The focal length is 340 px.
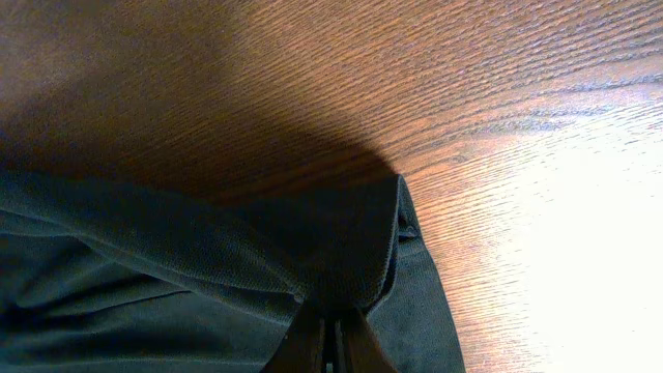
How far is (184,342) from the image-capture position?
24.1cm

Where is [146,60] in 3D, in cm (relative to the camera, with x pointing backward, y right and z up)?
(-18.4, -10.0, 6.9)

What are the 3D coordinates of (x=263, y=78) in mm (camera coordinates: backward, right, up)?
(-174, -34, 55)

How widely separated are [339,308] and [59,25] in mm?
222

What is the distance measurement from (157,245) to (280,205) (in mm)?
66

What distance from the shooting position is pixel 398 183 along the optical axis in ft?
0.556

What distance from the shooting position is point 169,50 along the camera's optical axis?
0.179 m

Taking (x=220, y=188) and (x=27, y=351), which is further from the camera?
(x=27, y=351)

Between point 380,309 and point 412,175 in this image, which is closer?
point 412,175

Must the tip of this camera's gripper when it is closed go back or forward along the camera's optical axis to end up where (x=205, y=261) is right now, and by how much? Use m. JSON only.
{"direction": "forward", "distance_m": 0.070}

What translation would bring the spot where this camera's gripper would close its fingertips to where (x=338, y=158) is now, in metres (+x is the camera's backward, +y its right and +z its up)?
(-0.086, 0.005, 0.050)

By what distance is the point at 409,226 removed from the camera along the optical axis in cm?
17.9

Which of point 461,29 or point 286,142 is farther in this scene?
point 286,142

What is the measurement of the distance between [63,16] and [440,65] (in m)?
0.205

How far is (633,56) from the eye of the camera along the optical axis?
0.457 ft

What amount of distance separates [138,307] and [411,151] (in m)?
0.219

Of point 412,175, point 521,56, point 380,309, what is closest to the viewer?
point 521,56

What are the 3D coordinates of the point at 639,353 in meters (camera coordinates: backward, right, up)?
(-0.185, 0.173, -0.093)

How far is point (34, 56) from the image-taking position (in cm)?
19.7

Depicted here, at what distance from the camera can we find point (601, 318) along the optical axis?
18.3 cm

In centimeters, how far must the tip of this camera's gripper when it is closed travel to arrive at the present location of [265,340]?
15.7

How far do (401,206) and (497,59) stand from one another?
0.264 feet

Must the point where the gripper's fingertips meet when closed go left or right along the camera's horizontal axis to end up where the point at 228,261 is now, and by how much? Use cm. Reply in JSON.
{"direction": "left", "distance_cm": 4.8}

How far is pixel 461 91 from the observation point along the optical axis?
0.516 ft

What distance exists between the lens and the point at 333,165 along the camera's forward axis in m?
0.183

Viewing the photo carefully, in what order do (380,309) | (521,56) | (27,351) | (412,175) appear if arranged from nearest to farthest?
(521,56), (412,175), (380,309), (27,351)

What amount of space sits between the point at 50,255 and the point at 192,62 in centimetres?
18.4
